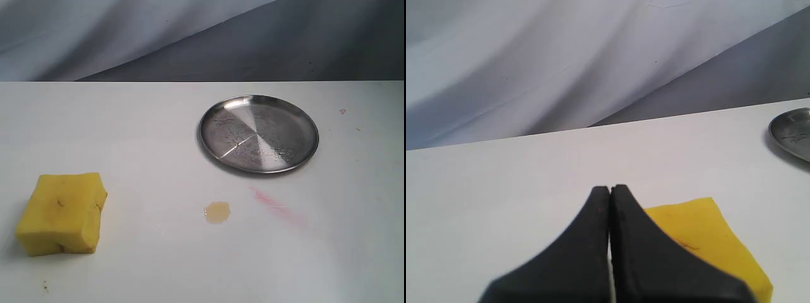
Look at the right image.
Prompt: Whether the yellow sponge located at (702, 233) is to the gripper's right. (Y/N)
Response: Y

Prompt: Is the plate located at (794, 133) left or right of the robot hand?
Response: Right

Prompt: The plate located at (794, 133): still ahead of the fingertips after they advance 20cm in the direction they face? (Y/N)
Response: Y

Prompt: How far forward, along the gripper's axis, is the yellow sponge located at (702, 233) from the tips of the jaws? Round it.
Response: ~10cm

